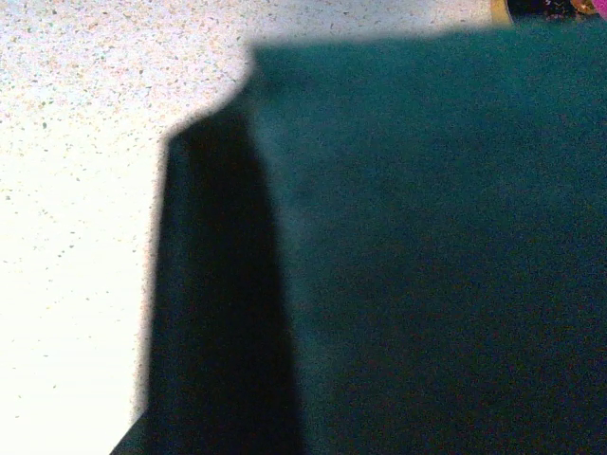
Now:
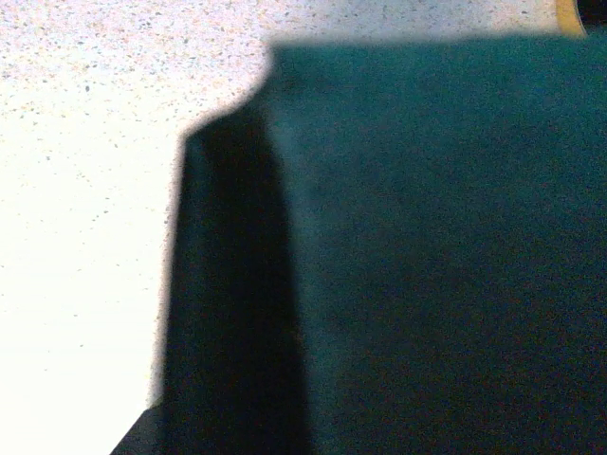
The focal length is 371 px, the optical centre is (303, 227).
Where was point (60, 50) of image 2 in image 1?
[14, 90]
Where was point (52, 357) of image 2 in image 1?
[24, 403]
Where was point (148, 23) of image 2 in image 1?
[102, 57]
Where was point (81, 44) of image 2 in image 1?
[35, 82]
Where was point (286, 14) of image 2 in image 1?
[238, 38]
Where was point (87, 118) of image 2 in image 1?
[47, 155]
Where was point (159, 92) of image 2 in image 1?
[118, 123]
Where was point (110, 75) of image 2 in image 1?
[67, 110]
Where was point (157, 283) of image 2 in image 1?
[130, 314]
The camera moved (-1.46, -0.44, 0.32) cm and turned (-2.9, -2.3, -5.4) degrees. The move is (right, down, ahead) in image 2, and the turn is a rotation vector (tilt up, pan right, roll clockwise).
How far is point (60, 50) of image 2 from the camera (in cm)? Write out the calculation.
In image 1: (14, 90)
Lens distortion: small
Without the rotation = (14, 90) rotated by (2.9, 2.3, 5.4) degrees = (46, 47)
Shift in x = 46 - 60 = -14 px
Pixels from centre = 46 - 303 = -257 px
Depth = (focal length · move right - pixels from centre · move ahead) / shift = (371 · (-1.46) - (-257) · 0.32) / (-14) = (-541.66 - (-82.24)) / (-14) = -459.42 / (-14) = 32.8 cm
